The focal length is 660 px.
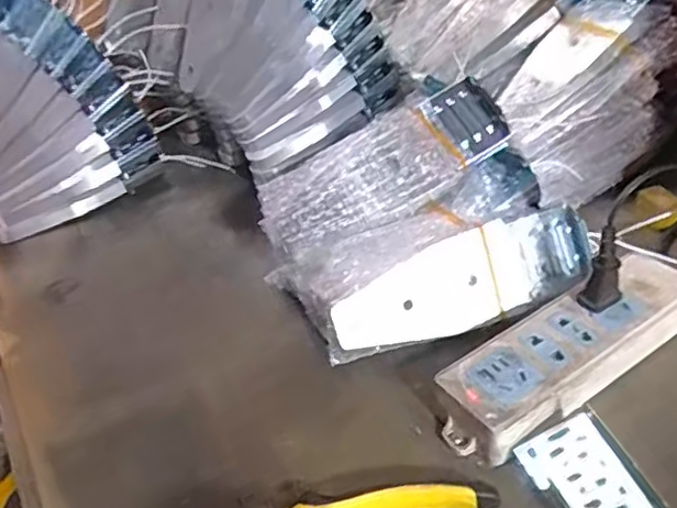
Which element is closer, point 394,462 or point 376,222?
point 394,462

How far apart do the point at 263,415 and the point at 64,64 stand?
33.5 centimetres

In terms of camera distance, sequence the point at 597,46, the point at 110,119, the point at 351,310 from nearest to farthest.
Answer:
1. the point at 351,310
2. the point at 597,46
3. the point at 110,119

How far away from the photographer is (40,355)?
46.3cm

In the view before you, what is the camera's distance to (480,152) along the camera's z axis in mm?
469

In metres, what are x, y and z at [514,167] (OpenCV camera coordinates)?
(0.130, -0.063, 0.480)

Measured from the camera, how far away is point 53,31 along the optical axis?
0.522m

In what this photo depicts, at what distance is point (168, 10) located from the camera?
59.9 cm

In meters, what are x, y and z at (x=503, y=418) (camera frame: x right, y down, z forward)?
(0.087, 0.087, 0.343)

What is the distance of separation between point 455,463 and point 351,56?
37.7cm

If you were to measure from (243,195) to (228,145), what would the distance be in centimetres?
7.7

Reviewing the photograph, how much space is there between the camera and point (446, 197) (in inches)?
18.36

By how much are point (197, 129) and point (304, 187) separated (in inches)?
11.01

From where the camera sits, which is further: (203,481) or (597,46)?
(597,46)

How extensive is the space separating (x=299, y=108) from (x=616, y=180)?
0.918ft

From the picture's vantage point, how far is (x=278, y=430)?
38.9 centimetres

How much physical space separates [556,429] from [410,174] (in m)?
0.201

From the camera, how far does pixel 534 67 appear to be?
540mm

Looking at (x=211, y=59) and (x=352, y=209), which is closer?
(x=352, y=209)

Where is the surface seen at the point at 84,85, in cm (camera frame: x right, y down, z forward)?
(-21.1, -14.0, 55.1)

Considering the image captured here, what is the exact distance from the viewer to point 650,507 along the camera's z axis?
305mm

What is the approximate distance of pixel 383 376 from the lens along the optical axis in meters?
0.417

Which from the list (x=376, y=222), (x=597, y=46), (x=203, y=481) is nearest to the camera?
(x=203, y=481)
